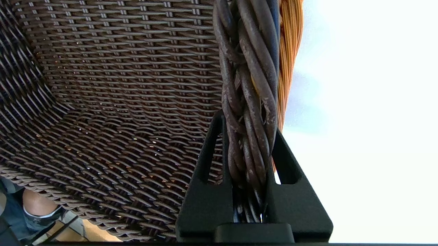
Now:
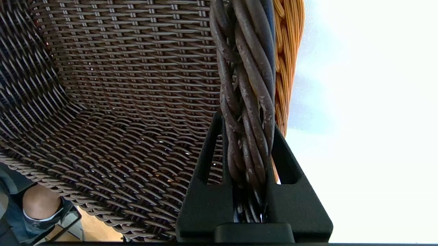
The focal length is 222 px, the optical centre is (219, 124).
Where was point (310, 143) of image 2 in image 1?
[306, 141]
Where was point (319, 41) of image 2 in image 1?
[315, 38]
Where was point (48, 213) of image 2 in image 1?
[48, 210]
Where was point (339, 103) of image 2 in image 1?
[336, 100]
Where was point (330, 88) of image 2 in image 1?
[327, 85]
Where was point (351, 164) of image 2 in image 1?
[348, 161]
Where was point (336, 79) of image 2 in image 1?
[333, 76]
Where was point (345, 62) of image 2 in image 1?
[342, 59]
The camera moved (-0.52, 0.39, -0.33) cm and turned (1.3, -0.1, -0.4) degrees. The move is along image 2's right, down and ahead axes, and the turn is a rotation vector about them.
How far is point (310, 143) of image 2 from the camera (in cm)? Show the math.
Same point in image 1: (306, 141)
Lens distortion: small
Without the rotation = (306, 141) rotated by (-1.3, 0.1, 0.4) degrees = (306, 147)
Disparity in x = 306 - 310 = -4 px, too small to triangulate
Depth by eye: about 27.7 cm
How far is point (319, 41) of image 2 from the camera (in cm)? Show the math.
Same point in image 1: (315, 38)
Lens distortion: small
Without the rotation = (315, 38) rotated by (-1.3, 0.1, 0.4) degrees = (315, 44)
Disparity in x = 315 - 319 = -4 px, too small to triangulate
Depth by eye: about 22.9 cm
